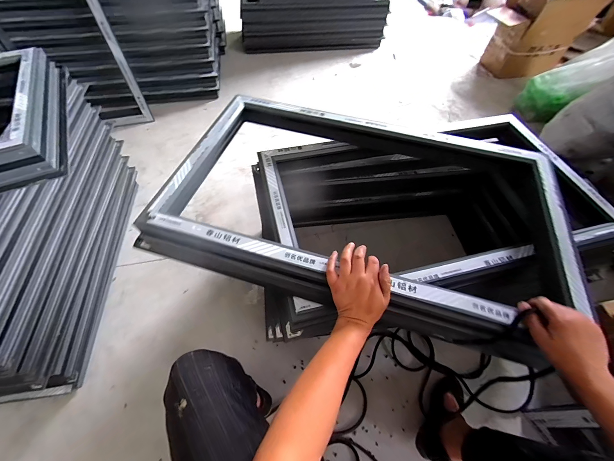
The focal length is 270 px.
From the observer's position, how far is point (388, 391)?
84.8 cm

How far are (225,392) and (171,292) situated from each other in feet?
2.44

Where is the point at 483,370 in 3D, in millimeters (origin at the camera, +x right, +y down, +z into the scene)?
(560, 446, 843)

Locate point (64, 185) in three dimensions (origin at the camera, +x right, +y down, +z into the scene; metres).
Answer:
(-0.766, -0.140, 0.839)

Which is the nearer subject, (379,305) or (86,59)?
(379,305)

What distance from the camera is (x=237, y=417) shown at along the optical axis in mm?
407

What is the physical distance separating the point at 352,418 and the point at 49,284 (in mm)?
963

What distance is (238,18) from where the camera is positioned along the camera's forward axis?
6.823 feet

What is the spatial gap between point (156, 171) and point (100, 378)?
0.95m

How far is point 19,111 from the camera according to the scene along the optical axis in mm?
609

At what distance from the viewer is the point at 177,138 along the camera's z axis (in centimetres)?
154.4

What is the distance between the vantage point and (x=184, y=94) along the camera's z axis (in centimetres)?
162.5

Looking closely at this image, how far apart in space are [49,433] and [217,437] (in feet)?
2.63

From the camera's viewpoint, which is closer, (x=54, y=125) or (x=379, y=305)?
(x=379, y=305)

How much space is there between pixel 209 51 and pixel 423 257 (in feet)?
5.39

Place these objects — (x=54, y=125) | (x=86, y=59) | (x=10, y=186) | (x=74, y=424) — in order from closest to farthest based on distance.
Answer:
(x=10, y=186), (x=54, y=125), (x=74, y=424), (x=86, y=59)

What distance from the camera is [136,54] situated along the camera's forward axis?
1.39m

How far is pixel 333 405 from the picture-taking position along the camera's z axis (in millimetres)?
365

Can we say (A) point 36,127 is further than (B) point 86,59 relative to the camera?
No

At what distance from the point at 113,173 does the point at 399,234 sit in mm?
1274

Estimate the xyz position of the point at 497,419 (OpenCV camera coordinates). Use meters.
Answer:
(0.573, 0.567, 0.797)

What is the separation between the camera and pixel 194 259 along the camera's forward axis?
590 millimetres

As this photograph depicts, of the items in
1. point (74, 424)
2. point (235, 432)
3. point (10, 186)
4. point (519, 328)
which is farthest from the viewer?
point (74, 424)
